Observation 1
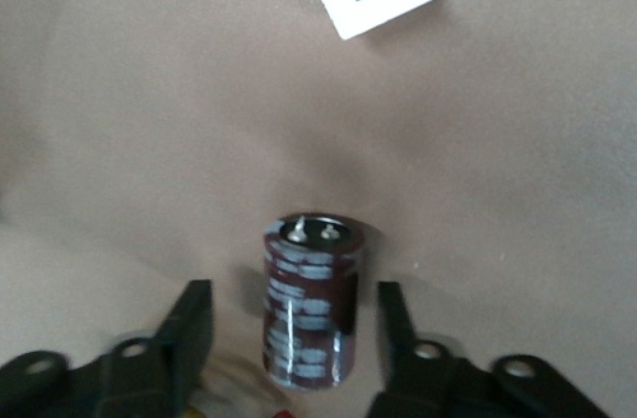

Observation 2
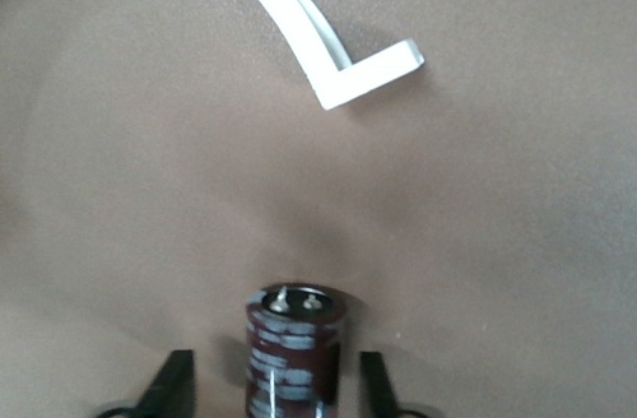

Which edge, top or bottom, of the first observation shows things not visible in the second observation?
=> Bottom.
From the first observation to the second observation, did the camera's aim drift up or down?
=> Up.
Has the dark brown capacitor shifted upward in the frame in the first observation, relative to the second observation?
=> Yes.
